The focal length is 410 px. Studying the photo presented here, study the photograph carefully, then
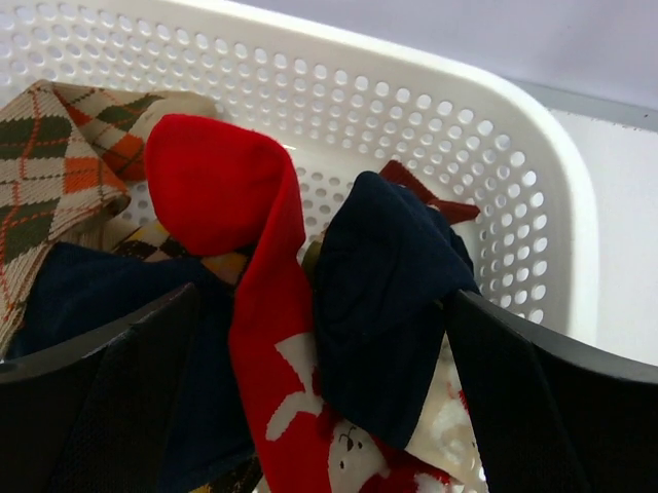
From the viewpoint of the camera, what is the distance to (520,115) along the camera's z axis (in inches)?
7.49

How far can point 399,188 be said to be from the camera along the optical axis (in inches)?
7.53

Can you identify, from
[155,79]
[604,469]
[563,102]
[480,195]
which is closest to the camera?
[604,469]

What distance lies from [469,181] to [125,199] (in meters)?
0.189

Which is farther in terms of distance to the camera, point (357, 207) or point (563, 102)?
point (563, 102)

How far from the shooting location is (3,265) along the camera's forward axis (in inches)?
5.66

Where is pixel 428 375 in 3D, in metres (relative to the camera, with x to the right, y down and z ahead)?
(0.043, 0.055, 0.175)

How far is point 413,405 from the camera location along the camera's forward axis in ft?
0.558

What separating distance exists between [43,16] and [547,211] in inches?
11.53

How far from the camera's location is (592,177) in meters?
0.276

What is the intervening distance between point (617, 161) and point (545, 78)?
0.086 metres

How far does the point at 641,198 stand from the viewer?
27.1 cm

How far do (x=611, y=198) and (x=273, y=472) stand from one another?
0.894 ft

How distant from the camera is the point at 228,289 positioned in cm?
16.6

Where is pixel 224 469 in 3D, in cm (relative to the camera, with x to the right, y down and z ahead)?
(-4.0, 8.4, 15.2)

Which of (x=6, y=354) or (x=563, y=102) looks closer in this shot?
(x=6, y=354)

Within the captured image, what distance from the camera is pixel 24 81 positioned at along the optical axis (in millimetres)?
251

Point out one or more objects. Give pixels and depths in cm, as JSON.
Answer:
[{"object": "argyle sock", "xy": [51, 154], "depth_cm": 19.6}, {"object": "red sock", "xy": [221, 189], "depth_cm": 17.8}, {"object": "navy sock", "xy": [386, 298], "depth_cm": 15.2}]
